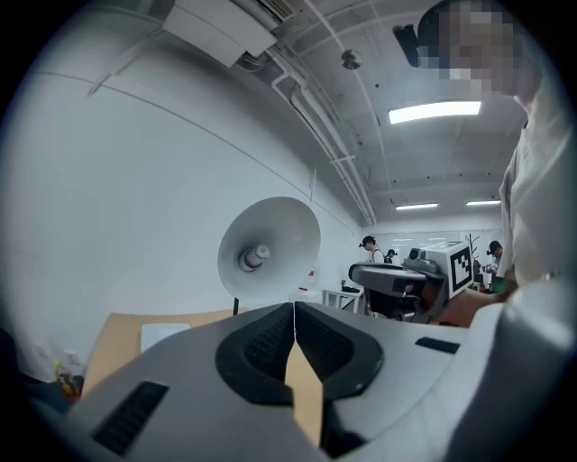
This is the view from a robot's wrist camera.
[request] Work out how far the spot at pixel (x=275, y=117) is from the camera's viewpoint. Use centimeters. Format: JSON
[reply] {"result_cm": 146.8}
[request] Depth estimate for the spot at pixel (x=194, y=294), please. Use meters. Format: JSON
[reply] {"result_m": 0.782}
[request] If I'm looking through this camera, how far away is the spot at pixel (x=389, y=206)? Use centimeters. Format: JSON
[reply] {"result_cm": 425.3}
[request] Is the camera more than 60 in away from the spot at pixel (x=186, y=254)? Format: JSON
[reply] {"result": false}
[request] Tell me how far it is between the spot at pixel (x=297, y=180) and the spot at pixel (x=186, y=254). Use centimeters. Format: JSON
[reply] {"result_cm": 151.5}
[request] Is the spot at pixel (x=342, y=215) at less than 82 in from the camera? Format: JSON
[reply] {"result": false}
